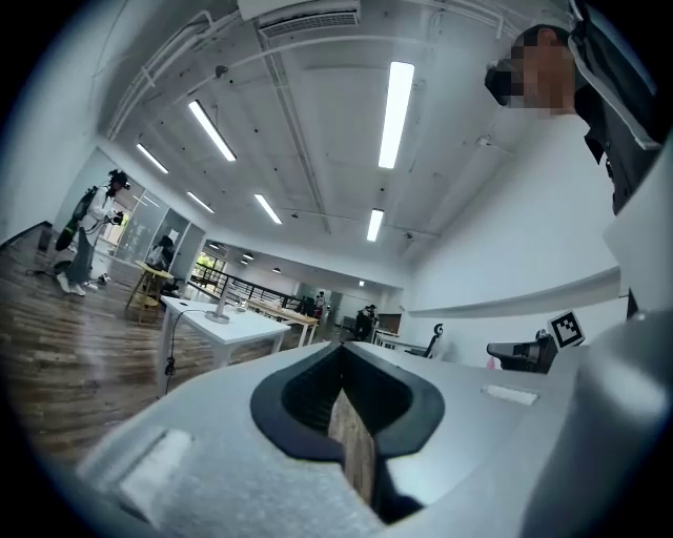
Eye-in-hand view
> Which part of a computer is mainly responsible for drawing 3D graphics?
The graphics processor (GPU)
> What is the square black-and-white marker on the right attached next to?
A dark gripper-like device
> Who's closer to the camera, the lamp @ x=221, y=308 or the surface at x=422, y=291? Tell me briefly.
Closer: the lamp @ x=221, y=308
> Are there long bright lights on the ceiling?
Yes, there are several long bright lights on the ceiling.
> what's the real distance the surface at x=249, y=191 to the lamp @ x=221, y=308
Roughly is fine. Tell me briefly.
Close to 4.9 metres.
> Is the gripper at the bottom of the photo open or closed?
Its tips look closed together
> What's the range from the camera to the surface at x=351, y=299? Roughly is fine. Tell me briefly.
That's 6.1 metres.
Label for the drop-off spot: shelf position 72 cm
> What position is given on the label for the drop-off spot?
The label gives a shelf position of 72 cm.
